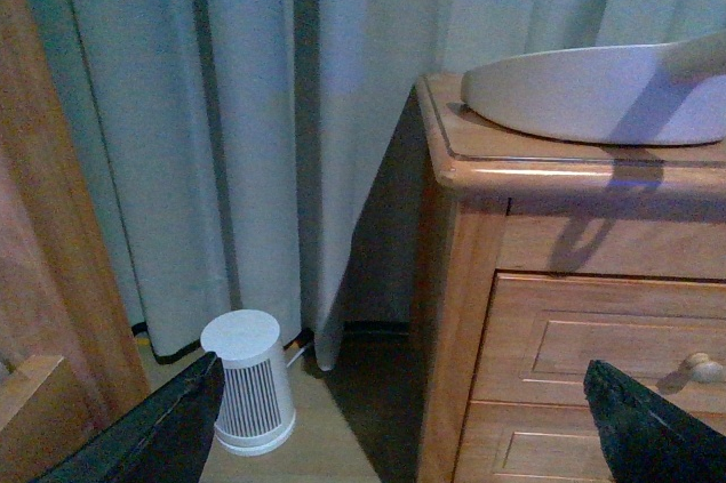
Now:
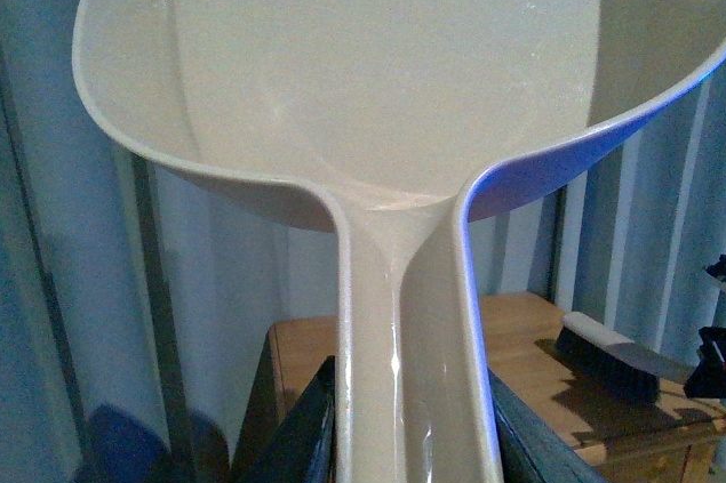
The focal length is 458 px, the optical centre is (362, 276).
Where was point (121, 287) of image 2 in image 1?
[269, 68]
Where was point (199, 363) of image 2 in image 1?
[336, 165]
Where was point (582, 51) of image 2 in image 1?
out of view
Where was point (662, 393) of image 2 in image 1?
out of view
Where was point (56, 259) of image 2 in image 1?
[210, 24]
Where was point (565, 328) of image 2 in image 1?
out of view
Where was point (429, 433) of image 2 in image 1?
moved
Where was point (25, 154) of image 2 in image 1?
out of view
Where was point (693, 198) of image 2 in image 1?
out of view
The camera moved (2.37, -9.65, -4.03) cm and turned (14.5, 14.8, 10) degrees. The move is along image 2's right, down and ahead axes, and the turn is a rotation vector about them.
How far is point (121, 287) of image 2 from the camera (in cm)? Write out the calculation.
Match in image 1: (269, 68)
Lens distortion: small
With the camera's turn undone = (269, 68) rotated by (-14.5, -14.8, -10) degrees = (122, 212)
Parallax in y = 212 - 287 = -75 px
Pixels from centre = 212 - 276 = -64 px
Depth = (focal length · move down - pixels from centre · move ahead) / parallax = (458 · (-9.65) - (-64) · (-4.03)) / (-75) = (-4419.7 - 257.92) / (-75) = -4677.62 / (-75) = 62.4 cm
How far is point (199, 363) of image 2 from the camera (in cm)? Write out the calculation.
Match in image 1: (336, 165)
Lens distortion: small
With the camera's turn undone = (336, 165) rotated by (-14.5, -14.8, -10) degrees = (206, 297)
Parallax in y = 297 - 363 = -66 px
Pixels from centre = 297 - 276 = 21 px
Depth = (focal length · move down - pixels from centre · move ahead) / parallax = (458 · (-9.65) - 21 · (-4.03)) / (-66) = (-4419.7 - (-84.63)) / (-66) = -4335.07 / (-66) = 65.7 cm
